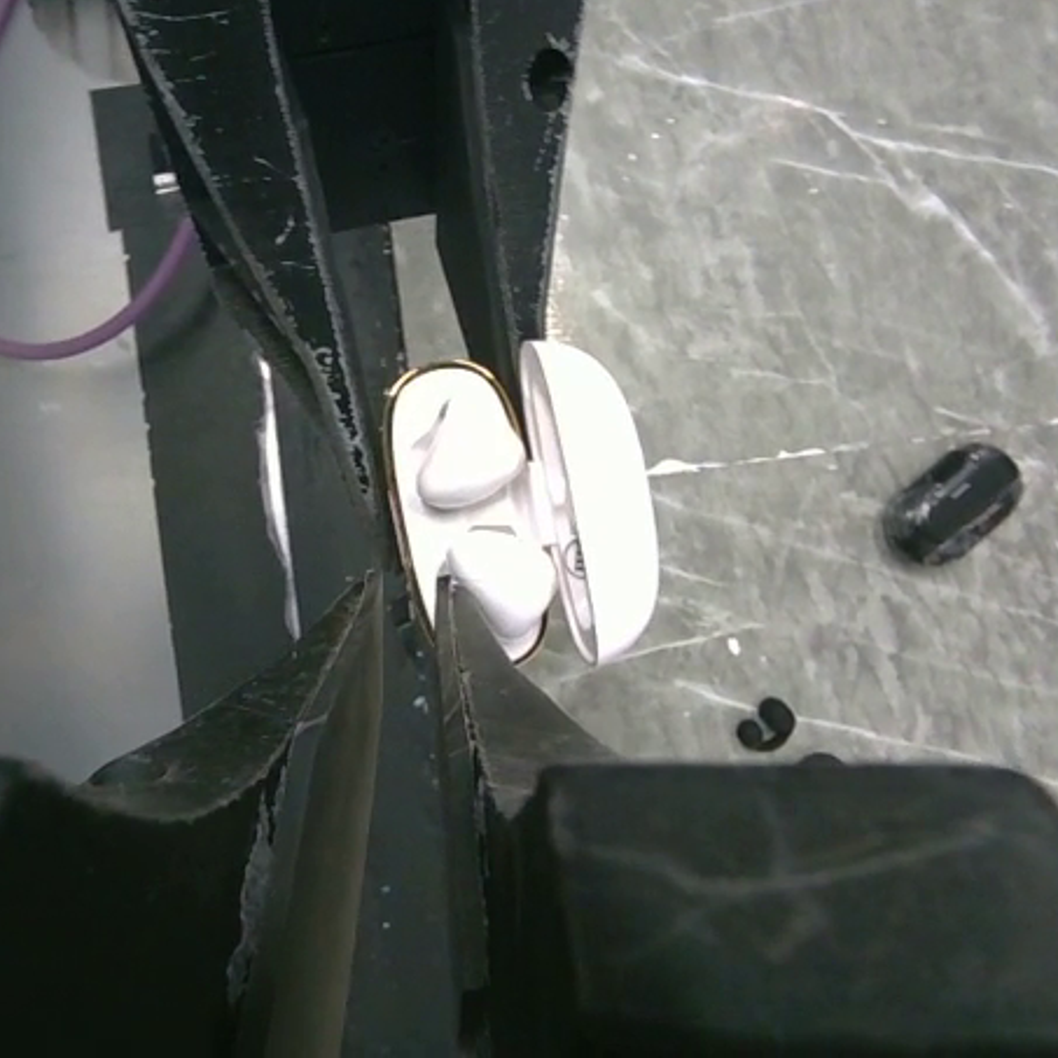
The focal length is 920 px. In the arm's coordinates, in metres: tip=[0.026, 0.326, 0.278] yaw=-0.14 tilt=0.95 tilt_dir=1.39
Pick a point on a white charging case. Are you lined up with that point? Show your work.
White charging case: at (578, 498)
Where the gripper would land if it went straight down: (393, 577)
Offset right in the picture ≈ 0.027 m
Offset up in the picture ≈ 0.017 m
Picture right, in the arm's axes = (cos(yaw), sin(yaw)) = (cos(-0.14), sin(-0.14)) = (0.990, -0.140)
Picture up, in the arm's axes = (-sin(yaw), cos(yaw)) = (0.140, 0.990)
Move = offset right · picture right + offset up · picture up = 0.027 · (0.990, -0.140) + 0.017 · (0.140, 0.990) = (0.029, 0.013) m
Goal = tip + move = (0.026, 0.326) + (0.029, 0.013) = (0.055, 0.339) m
Length of the move = √(0.029² + 0.013²) = 0.032 m
Lined up (within 0.02 m)? 0.032 ≥ 0.02, so no
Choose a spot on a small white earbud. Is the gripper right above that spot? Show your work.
Small white earbud: at (475, 456)
Where the gripper would land if it went straight down: (393, 577)
Offset right in the picture ≈ 0.011 m
Offset up in the picture ≈ 0.024 m
Picture right, in the arm's axes = (cos(yaw), sin(yaw)) = (cos(-0.14), sin(-0.14)) = (0.990, -0.140)
Picture up, in the arm's axes = (-sin(yaw), cos(yaw)) = (0.140, 0.990)
Move = offset right · picture right + offset up · picture up = 0.011 · (0.990, -0.140) + 0.024 · (0.140, 0.990) = (0.014, 0.022) m
Goal = tip + move = (0.026, 0.326) + (0.014, 0.022) = (0.040, 0.348) m
Length of the move = √(0.014² + 0.022²) = 0.026 m
Lined up (within 0.02 m)? 0.026 ≥ 0.02, so no
